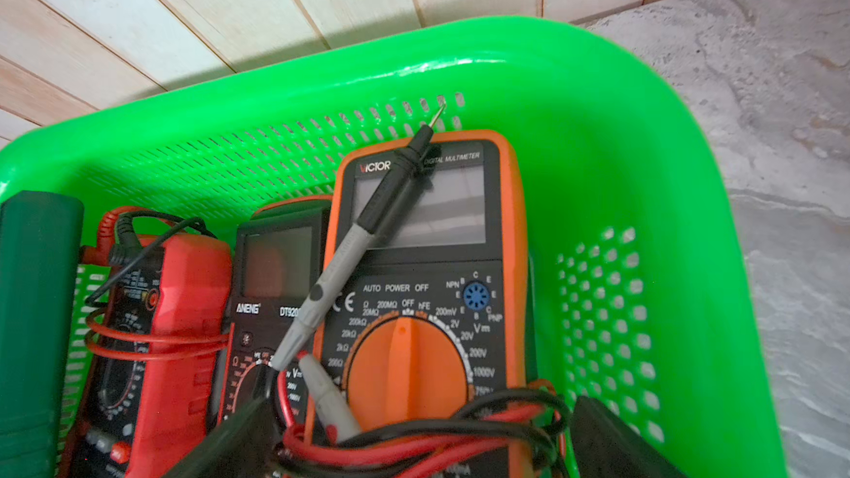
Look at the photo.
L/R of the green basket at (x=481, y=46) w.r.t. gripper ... right
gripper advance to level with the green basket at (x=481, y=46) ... 65 mm
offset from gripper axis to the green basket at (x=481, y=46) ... right by 19 mm, up by 91 mm
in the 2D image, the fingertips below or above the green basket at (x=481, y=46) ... below
